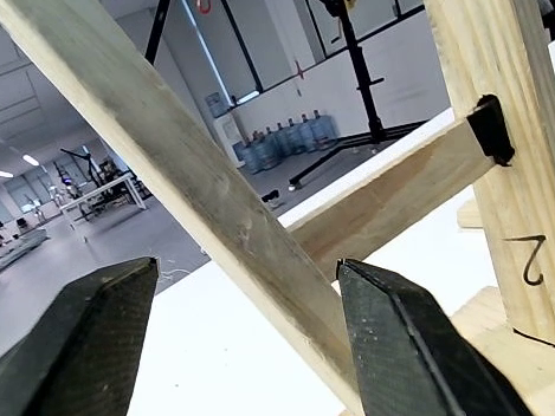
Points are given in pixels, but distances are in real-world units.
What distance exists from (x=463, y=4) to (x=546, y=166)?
2.88 inches

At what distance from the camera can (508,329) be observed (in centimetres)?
19.0

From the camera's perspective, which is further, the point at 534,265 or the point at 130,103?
the point at 534,265

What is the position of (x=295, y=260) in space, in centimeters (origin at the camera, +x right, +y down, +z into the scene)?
(0.5, 1.6, 10.6)

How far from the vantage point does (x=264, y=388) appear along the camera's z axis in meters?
0.254

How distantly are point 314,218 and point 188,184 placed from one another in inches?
1.76

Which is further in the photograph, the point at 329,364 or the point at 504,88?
the point at 504,88

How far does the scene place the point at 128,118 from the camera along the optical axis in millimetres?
90

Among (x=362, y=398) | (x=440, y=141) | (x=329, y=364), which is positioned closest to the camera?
(x=362, y=398)

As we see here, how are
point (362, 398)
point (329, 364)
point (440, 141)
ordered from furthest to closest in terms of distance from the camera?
point (440, 141) → point (329, 364) → point (362, 398)

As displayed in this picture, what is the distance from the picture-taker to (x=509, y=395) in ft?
0.175

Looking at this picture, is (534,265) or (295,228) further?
(534,265)

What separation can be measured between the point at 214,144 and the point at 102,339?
0.187 feet

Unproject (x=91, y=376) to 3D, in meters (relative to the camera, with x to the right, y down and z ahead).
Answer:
(-0.033, 0.030, 0.060)

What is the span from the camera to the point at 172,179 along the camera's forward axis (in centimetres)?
9.3

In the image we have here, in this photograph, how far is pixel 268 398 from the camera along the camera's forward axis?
24.3cm

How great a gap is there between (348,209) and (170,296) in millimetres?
404

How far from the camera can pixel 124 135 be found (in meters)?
0.090

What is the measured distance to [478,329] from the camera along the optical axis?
19.9 cm

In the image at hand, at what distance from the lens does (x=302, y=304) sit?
106 mm

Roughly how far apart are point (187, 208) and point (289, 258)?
0.108 feet

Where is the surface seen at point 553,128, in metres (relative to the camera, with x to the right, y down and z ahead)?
(0.109, -0.031, 0.153)

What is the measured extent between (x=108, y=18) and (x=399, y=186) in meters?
0.105
